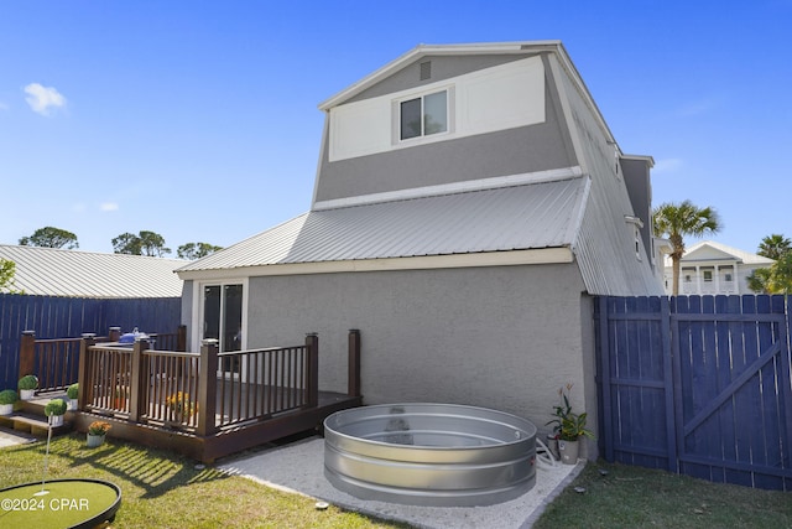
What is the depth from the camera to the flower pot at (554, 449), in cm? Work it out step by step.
Edges: (553, 434), (555, 459)
Real size across the view ≈ 34.0 cm
Size in the image = √((555 − 553)² + (459 − 434)²) = 25 px
Focal length ≈ 440 px
Distance = focal length × real size / size in the image = 440 × 34.0 / 25 = 598.4 cm
